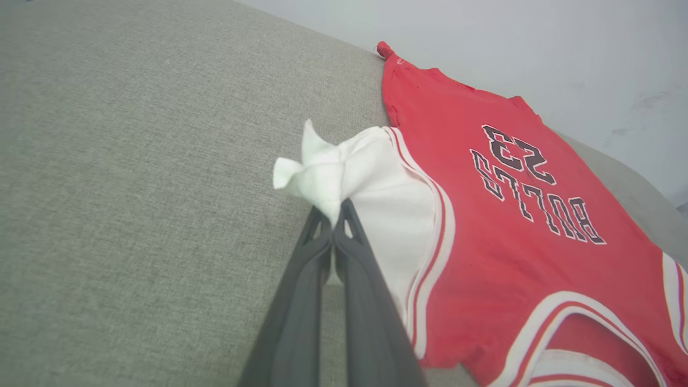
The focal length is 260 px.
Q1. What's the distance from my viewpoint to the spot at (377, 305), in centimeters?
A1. 6.2 cm.

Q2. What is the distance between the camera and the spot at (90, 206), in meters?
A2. 0.141 m.

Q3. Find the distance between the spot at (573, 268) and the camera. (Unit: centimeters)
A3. 22.2 cm.

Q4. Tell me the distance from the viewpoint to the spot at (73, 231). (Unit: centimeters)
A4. 13.2 cm.

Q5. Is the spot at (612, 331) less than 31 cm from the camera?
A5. Yes.

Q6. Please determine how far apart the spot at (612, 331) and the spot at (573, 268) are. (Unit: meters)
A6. 0.053 m.

